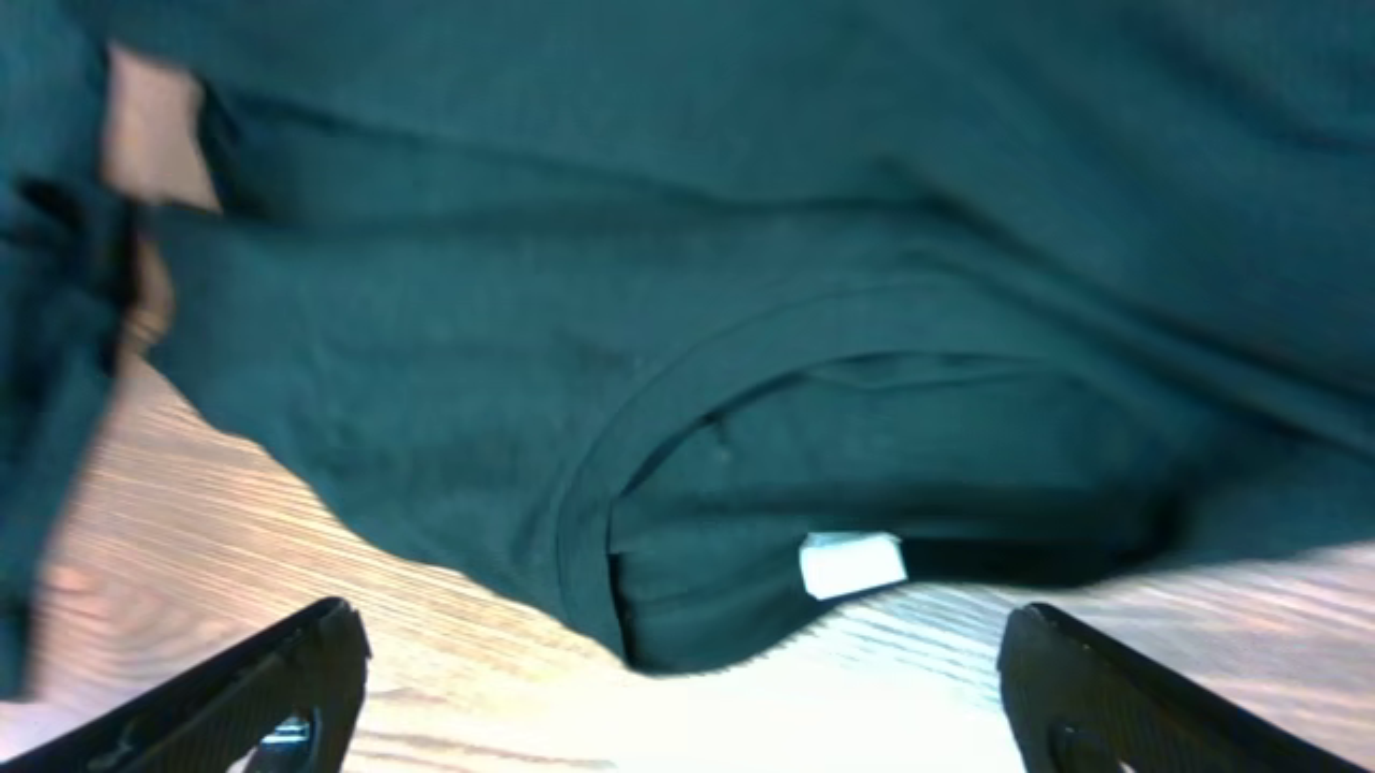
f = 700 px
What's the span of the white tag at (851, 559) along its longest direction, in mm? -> Best guess, 30 millimeters.
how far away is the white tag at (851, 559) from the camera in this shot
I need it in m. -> Somewhere near 0.217 meters.
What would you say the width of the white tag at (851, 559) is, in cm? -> Best guess: 1.8 centimeters.
